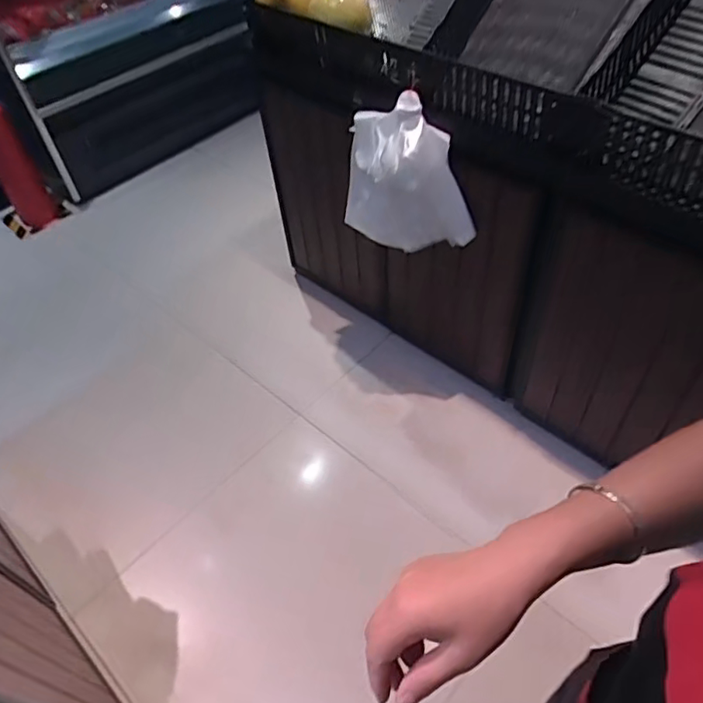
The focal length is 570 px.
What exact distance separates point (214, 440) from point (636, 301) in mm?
1217

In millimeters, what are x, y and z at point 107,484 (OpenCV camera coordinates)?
(-708, 386, 1656)

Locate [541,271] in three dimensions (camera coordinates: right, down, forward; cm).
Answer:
(43.2, -18.3, 129.9)

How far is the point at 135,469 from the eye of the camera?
1701mm

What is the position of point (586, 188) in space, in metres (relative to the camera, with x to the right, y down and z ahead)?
(0.434, -0.302, 1.055)

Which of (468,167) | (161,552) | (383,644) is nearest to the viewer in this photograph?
(383,644)

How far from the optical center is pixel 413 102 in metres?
1.212

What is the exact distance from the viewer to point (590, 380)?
1.366 m

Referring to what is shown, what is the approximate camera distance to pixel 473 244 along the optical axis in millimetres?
1343

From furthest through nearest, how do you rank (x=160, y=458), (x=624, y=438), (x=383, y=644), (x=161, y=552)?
(x=160, y=458) > (x=161, y=552) > (x=624, y=438) > (x=383, y=644)

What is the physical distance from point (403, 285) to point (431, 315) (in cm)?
13.6

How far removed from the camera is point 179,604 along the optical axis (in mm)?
1416

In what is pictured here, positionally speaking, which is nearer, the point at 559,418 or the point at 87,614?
the point at 87,614

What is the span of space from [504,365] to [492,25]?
2.894ft

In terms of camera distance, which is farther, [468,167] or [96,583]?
[96,583]

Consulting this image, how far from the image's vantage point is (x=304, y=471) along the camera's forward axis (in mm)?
1656

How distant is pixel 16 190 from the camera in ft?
7.989

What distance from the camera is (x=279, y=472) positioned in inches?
65.61

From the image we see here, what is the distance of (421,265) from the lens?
4.732 feet

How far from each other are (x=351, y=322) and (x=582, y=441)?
2.689ft

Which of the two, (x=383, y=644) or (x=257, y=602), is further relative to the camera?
(x=257, y=602)

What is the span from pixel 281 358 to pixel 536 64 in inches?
43.44

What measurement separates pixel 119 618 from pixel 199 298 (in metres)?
1.024
